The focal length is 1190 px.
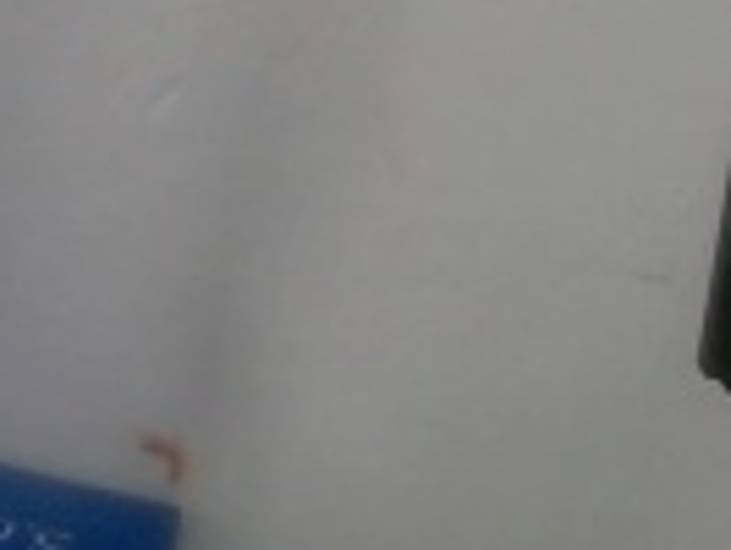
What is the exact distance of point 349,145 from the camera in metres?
0.227

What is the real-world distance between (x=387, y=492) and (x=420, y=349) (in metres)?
0.030

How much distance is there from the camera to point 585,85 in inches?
8.99

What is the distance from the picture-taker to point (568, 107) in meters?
0.229

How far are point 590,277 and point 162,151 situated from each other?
8.5 cm

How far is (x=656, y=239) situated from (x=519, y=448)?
4.8 centimetres

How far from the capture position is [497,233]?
9.20 inches

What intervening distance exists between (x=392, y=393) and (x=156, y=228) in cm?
5.6

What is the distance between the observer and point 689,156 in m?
0.234

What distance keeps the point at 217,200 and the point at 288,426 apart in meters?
0.047

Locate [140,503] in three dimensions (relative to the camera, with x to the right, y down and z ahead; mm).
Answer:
(-45, 45, 237)

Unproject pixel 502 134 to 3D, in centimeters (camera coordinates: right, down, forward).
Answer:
(2.5, -2.7, 22.9)

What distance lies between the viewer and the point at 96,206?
0.738 feet

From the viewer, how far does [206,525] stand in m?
0.242

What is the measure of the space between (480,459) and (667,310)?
4.6 centimetres

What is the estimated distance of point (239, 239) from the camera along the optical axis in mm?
229

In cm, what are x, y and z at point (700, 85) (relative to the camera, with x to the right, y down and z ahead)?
(6.1, -3.6, 23.0)

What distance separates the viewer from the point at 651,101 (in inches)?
9.07
